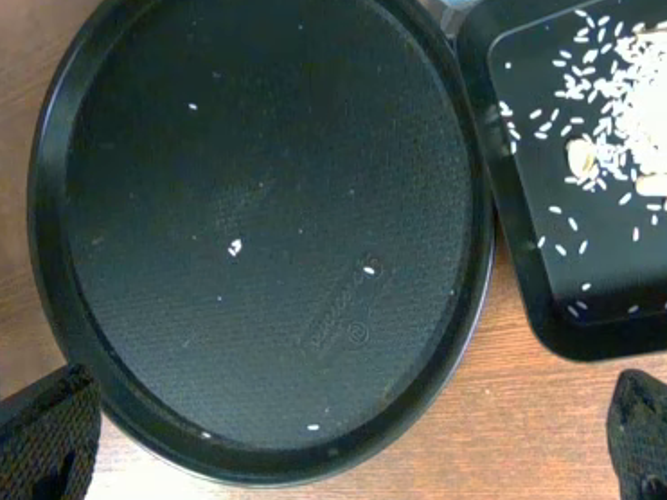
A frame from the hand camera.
The left-right offset of the black rectangular tray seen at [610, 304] with respect to the end effector is 136 millimetres right.
The forward offset of the black rectangular tray from the gripper's fingertips along the tool axis is 183 millimetres.
